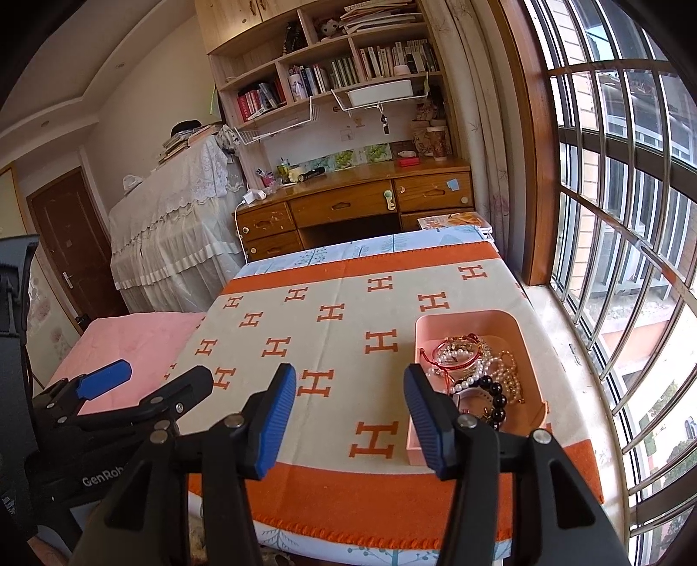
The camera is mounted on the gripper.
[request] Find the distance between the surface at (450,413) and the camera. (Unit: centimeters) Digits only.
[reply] 8.2
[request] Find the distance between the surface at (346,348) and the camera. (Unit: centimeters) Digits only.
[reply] 38.4
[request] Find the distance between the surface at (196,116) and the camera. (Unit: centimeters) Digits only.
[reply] 123.8
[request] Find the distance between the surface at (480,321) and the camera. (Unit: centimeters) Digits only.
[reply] 31.2
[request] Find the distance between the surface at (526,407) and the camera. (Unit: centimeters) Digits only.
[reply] 22.2
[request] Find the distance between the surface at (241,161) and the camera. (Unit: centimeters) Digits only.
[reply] 132.2
